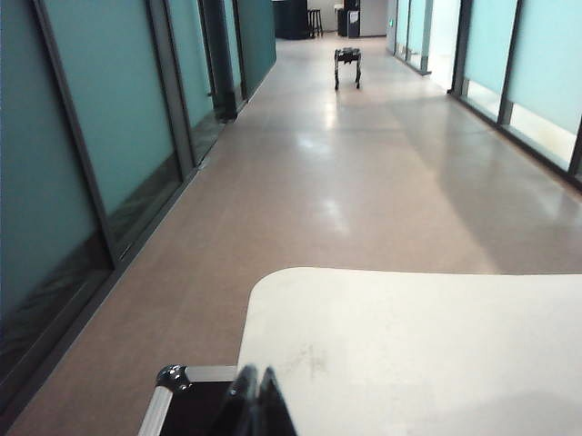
- what is distance of the black metal-edged case @ (177, 403) to the camera
Report lengths in feet. Number only.
= 1.8
- how far away is the spot at pixel (7, 323) from the camera in this shot
Report lengths in feet. Number only.
= 3.9
- Does the spot at pixel (418, 74) lie farther from the camera than the spot at pixel (186, 15)? Reply YES or NO.
= YES
- Tell me which of the spot at pixel (155, 254) and the spot at pixel (485, 76) is more distant from the lens.
= spot at pixel (485, 76)
- Verify: the spot at pixel (411, 193) has smaller depth from the camera than the spot at pixel (506, 14). Reply YES or NO.
= YES
- How much distance lies between the spot at pixel (7, 323) and the black metal-edged case @ (177, 403), point to point, in feet? Number only.
= 3.0
